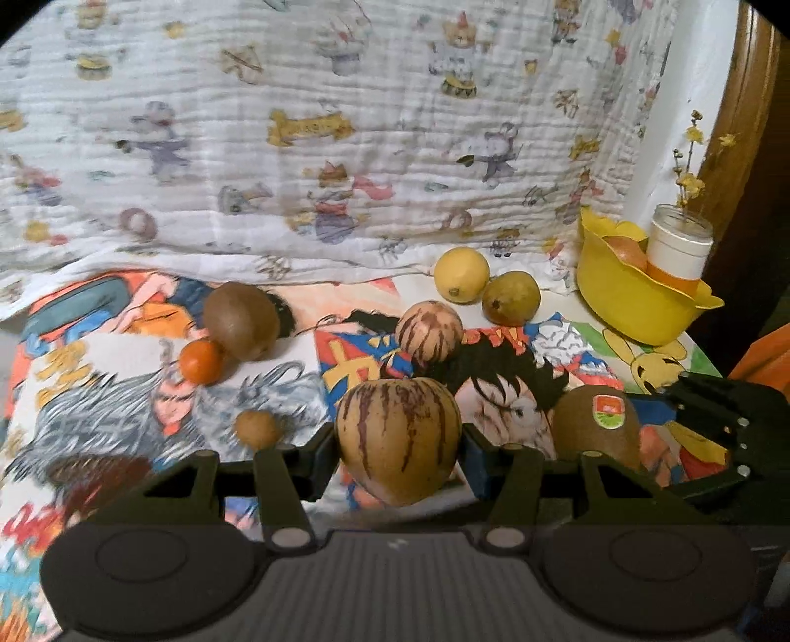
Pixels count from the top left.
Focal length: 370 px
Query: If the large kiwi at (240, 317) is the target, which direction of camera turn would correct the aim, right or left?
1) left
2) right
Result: 1
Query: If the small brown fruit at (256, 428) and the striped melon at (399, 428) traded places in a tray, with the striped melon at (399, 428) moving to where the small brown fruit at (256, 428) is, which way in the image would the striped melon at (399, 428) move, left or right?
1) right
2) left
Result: 2
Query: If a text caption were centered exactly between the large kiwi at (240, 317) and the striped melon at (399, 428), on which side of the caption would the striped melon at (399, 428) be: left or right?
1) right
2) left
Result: 1
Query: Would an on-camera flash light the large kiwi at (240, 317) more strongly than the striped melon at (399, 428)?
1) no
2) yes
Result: 1
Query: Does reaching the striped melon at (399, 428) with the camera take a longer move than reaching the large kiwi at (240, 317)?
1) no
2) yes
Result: 1
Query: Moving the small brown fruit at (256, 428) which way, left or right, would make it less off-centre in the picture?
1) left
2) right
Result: 2
